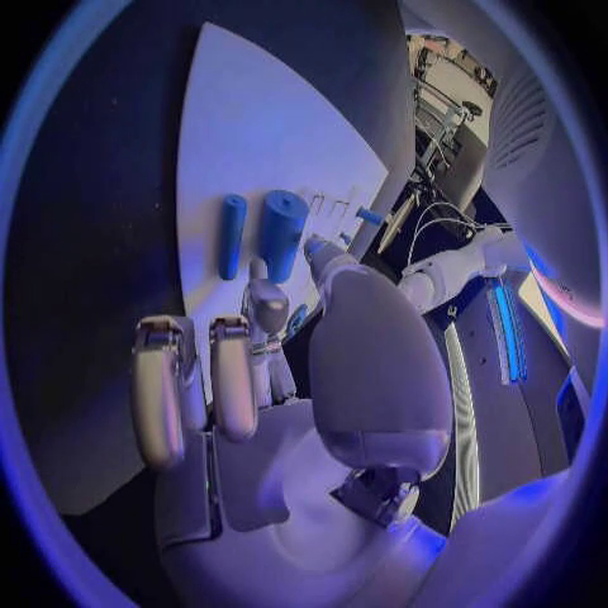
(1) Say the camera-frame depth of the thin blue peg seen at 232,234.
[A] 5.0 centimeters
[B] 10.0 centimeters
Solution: B
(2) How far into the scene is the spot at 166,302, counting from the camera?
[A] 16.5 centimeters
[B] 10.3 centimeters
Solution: B
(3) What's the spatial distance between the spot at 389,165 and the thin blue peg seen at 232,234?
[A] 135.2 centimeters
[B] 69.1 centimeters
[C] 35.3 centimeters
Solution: C
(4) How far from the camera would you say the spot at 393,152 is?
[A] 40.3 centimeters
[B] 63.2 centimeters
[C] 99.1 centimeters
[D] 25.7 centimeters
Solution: D
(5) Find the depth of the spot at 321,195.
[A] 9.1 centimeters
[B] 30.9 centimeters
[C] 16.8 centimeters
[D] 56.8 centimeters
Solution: C
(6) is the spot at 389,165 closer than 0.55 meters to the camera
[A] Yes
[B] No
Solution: A
